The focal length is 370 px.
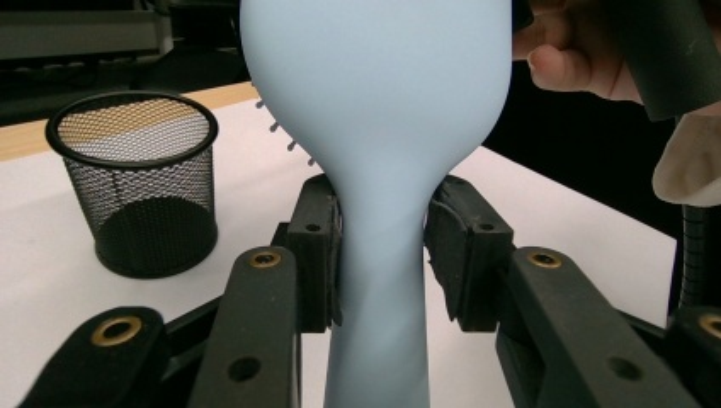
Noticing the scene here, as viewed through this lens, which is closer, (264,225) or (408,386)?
(408,386)

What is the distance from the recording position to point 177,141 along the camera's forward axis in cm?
26.8

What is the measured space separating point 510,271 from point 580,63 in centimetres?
13.8

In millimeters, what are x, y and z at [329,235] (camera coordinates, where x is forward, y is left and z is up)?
(80, 7, -7)

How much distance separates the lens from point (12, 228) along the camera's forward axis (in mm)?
262

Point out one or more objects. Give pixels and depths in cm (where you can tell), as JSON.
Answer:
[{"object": "black wire mesh cup", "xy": [140, 182]}, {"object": "handle", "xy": [374, 323], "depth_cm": 9.3}]

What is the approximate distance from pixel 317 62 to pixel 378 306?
0.064 meters

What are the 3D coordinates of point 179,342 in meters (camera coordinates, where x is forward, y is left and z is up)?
(0.066, 0.032, -0.025)

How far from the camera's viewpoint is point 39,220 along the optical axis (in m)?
0.272

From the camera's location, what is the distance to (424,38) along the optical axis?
86 mm

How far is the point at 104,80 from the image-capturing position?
5.698ft

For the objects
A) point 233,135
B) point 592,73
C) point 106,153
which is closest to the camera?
point 592,73

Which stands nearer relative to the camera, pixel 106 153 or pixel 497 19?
pixel 497 19

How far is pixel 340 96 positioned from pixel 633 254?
0.416 m

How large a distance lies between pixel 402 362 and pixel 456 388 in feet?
0.557

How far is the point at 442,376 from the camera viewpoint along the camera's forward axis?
240 mm

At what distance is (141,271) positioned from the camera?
0.246 meters

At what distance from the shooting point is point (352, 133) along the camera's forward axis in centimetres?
10.2
